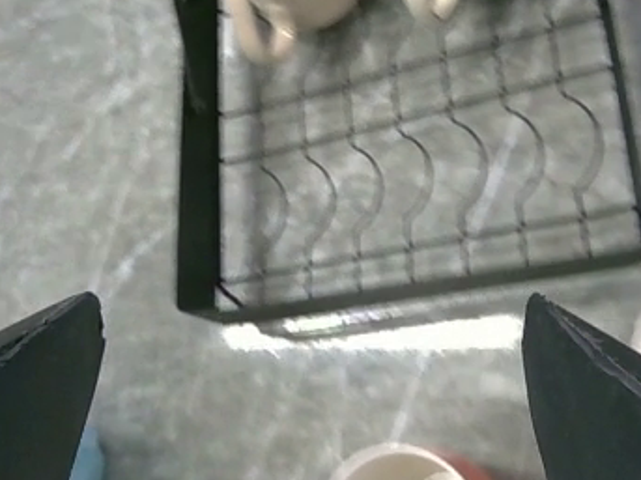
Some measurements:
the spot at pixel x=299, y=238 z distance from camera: 0.53 meters
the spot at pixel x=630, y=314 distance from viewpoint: 0.42 meters
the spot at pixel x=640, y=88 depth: 0.45 meters
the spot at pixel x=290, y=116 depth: 0.56 meters
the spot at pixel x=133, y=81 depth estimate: 0.63 meters
